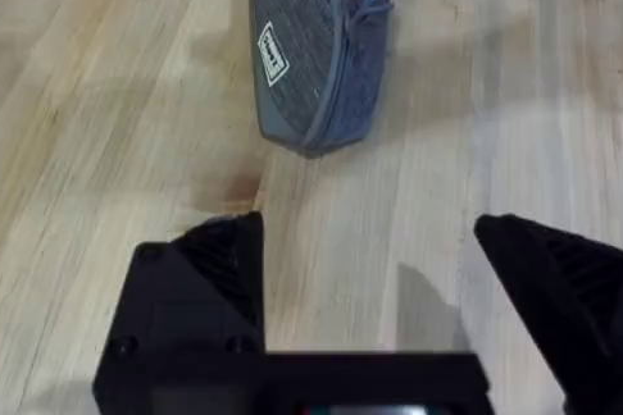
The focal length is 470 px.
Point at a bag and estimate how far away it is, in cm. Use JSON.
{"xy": [307, 63], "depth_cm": 27.4}
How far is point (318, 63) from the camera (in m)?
0.268
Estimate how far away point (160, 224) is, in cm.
29.3
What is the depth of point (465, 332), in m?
0.283
